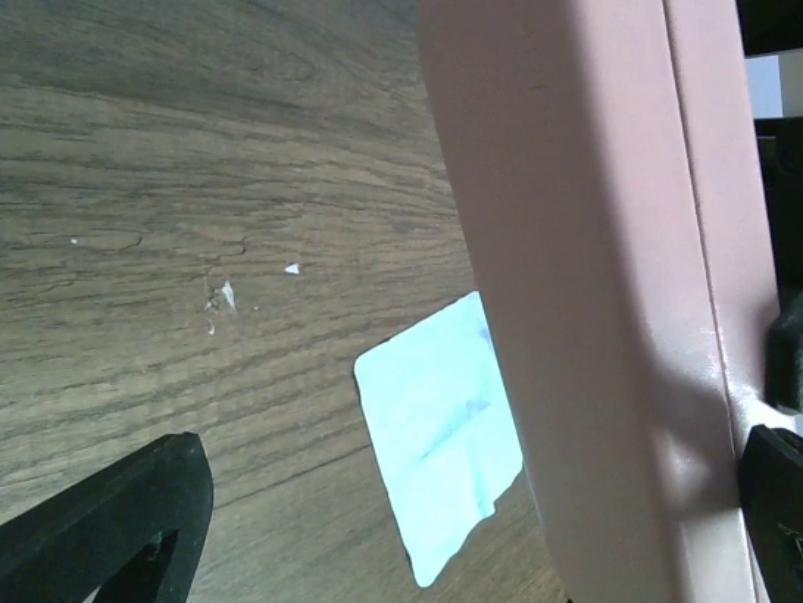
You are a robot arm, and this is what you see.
How far are the pincers' tips from the light blue cloth near x=433, y=400? I need it in inches. Format: JSON Answer: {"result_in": 10.1}
Give the sideways, vertical and forward/back distances from the fingertips to the pink case near x=580, y=47. I need it in inches. Format: JSON Positive means right and down and forward. Answer: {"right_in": 0.5, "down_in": -2.5, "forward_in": 0.2}
